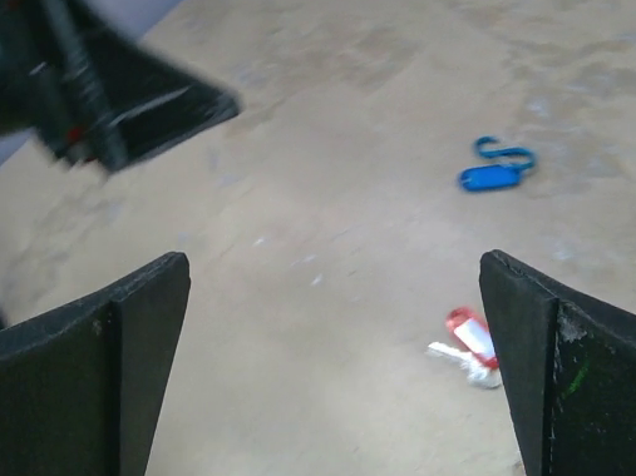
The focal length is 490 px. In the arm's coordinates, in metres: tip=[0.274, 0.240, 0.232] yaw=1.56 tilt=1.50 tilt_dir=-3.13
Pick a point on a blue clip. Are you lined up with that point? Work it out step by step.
Blue clip: pixel (488, 177)
Spot straight below the gripper: (445, 412)
Error right in the picture ≈ 0.056 m
Error up in the picture ≈ 0.171 m
Picture right, in the arm's axes = (cos(yaw), sin(yaw)) = (cos(1.56), sin(1.56)) = (0.011, 1.000)
Picture up, in the arm's axes = (-sin(yaw), cos(yaw)) = (-1.000, 0.011)
Move = error right × picture right + error up × picture up = 0.056 × (0.011, 1.000) + 0.171 × (-1.000, 0.011) = (-0.170, 0.058) m
New position = tip + move = (0.274, 0.240) + (-0.170, 0.058) = (0.104, 0.298) m
Distance to move = √((-0.170)² + 0.058²) = 0.180 m
Lined up (within 0.02 m)? 0.180 ≥ 0.02, so no
